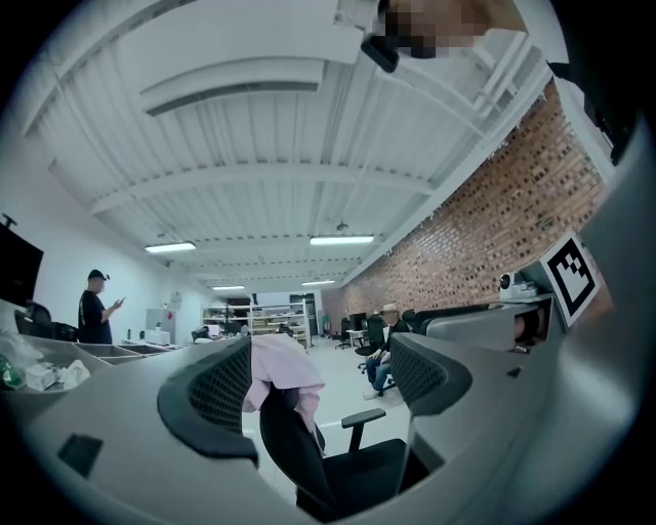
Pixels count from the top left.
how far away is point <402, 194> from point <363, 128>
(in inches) 54.3 in
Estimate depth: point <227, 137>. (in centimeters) 119.5 cm
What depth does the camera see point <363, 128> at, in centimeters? 133.8 cm
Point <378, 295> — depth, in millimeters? 3797 mm
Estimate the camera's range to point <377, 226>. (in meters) 3.269 m
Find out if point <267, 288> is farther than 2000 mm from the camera yes
